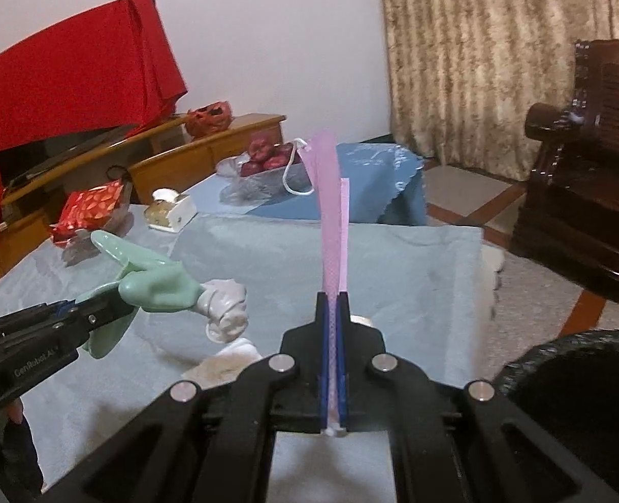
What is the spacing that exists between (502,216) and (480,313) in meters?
1.334

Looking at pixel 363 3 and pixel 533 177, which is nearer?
pixel 533 177

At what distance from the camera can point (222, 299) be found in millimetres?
188

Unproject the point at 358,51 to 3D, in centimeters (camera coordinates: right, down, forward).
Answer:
(35.2, -150.0, 197.4)

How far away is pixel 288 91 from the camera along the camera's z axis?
1860mm

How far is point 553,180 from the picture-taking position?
34.05 inches

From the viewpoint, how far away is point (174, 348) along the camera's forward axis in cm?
37.0

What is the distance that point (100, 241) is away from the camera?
207mm

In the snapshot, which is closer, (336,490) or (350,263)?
(336,490)

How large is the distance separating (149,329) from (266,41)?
1874 millimetres

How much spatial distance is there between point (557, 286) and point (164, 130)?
1754 millimetres

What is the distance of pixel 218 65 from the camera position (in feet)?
5.090

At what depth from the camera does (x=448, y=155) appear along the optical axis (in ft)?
6.815

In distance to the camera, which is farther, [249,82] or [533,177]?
[249,82]

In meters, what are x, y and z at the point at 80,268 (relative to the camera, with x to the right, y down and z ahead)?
(-0.551, 0.054, 0.601)

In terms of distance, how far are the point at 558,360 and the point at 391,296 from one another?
0.724 ft

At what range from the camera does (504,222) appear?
1333 millimetres
